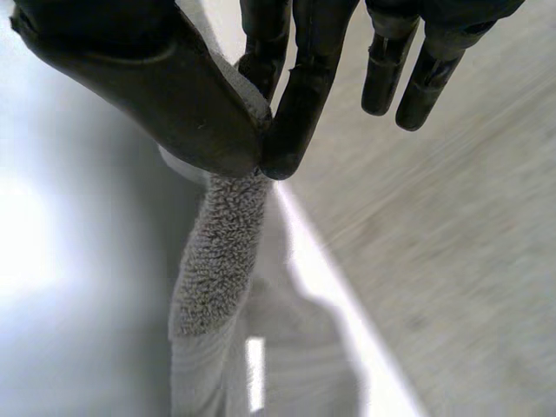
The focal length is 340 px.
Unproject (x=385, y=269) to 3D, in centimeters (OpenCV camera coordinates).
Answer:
(20.1, 11.7, 62.4)

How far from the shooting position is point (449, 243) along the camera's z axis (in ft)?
1.890

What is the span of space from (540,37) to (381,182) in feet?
1.140

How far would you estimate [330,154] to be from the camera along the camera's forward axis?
73.6 centimetres

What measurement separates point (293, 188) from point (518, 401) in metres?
0.527

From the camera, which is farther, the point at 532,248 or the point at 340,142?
the point at 340,142

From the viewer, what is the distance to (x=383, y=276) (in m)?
0.623

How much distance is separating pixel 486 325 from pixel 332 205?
335mm

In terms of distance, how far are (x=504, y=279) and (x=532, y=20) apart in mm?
440

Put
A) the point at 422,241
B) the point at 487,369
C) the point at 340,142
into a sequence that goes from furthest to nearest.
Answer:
the point at 340,142
the point at 422,241
the point at 487,369

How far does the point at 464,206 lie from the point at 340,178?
0.770ft

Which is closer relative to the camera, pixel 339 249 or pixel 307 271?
pixel 307 271

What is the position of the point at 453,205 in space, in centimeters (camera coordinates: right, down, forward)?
(30.6, 0.0, 58.6)

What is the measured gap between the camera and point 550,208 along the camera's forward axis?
1.679ft

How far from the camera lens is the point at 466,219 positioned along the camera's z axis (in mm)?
571

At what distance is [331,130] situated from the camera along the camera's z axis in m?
0.747

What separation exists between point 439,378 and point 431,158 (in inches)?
14.62

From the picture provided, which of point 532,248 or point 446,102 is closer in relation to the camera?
point 532,248

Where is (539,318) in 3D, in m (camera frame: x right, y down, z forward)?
(0.384, 0.164, 0.492)

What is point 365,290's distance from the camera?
2.086 ft

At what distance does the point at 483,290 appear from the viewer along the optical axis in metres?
0.536

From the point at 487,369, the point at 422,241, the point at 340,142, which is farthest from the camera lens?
the point at 340,142

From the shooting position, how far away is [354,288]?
2.123 ft
